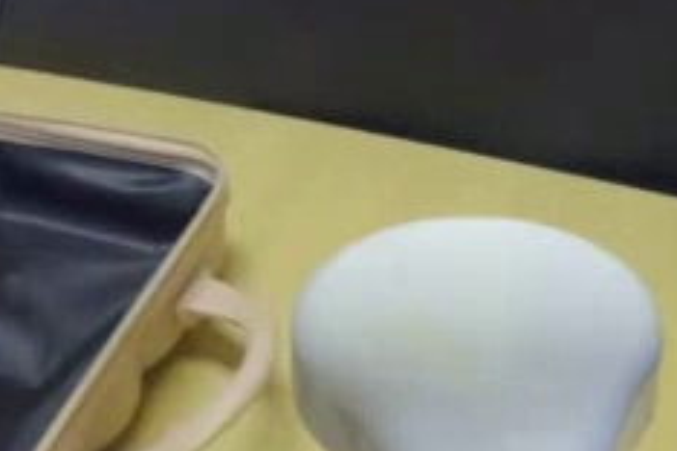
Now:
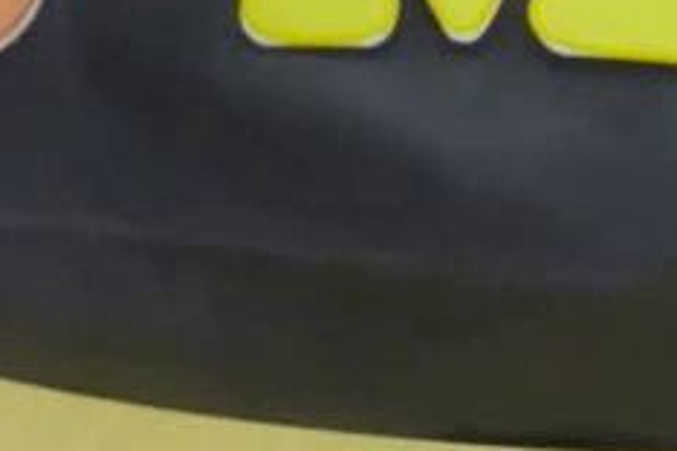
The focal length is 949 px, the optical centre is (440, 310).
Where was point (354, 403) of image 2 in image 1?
[179, 53]
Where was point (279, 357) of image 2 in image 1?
[111, 2]
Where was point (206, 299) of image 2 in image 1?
out of view
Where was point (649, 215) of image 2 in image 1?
out of view
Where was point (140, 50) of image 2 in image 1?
out of view
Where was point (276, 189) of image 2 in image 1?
out of view
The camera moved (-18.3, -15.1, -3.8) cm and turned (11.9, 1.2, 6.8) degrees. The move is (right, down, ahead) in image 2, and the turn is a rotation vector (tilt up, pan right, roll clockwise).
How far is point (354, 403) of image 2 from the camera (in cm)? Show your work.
Same point in image 1: (179, 53)
Lens distortion: too large to triangulate
Depth by eye ≈ 83.3 cm
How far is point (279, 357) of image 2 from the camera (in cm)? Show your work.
Same point in image 1: (111, 2)
Lens distortion: too large to triangulate
Depth by eye ≈ 81.9 cm
